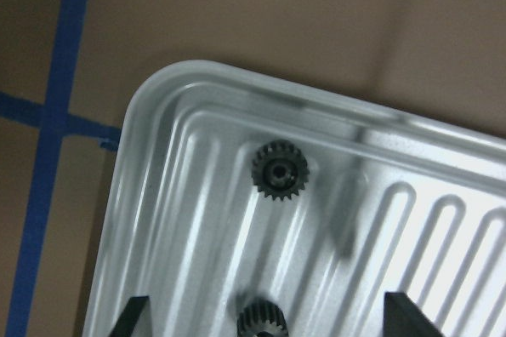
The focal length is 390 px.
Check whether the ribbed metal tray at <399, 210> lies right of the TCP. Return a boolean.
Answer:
true
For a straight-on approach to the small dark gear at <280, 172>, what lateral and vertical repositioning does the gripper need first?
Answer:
That's 0.2 inches right and 2.2 inches up.
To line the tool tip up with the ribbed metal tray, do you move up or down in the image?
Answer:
Direction: up.
